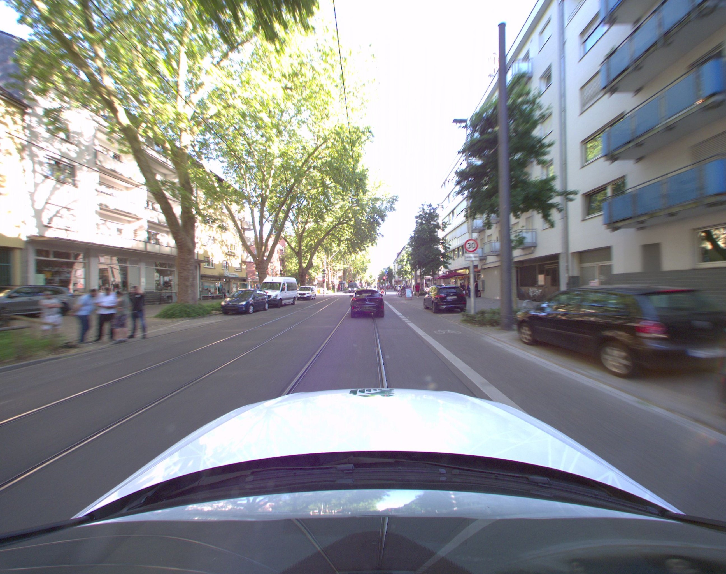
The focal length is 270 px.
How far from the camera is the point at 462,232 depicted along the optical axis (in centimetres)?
3326

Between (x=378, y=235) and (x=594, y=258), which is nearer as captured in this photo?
(x=594, y=258)

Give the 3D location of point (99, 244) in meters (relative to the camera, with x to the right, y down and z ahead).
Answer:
(-19.11, -2.88, 19.33)

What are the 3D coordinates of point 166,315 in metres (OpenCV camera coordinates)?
(-10.57, 1.54, 14.28)

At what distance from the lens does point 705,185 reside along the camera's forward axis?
7706 mm

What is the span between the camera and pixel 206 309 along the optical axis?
1613 cm

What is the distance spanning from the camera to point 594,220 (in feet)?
43.7

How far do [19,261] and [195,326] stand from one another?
14.3 meters

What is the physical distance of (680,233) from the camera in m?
9.62

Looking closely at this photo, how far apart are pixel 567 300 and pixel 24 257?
2732 cm

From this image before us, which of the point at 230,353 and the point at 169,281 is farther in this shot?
the point at 169,281

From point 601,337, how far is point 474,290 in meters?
22.8

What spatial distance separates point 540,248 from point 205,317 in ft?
68.5

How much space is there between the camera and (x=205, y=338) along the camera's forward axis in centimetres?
872

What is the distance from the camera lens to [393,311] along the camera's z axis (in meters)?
16.7

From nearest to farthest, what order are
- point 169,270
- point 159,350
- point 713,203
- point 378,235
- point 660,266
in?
point 159,350, point 713,203, point 660,266, point 169,270, point 378,235

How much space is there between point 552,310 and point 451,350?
7.69ft

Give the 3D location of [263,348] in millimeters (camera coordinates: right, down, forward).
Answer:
(-2676, 1591, 6965)

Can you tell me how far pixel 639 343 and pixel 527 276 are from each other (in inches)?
676

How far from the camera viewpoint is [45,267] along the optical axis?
72.6 ft

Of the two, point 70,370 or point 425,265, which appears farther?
point 425,265

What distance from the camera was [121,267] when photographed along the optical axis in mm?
23344

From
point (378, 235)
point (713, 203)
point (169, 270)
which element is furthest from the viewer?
point (378, 235)
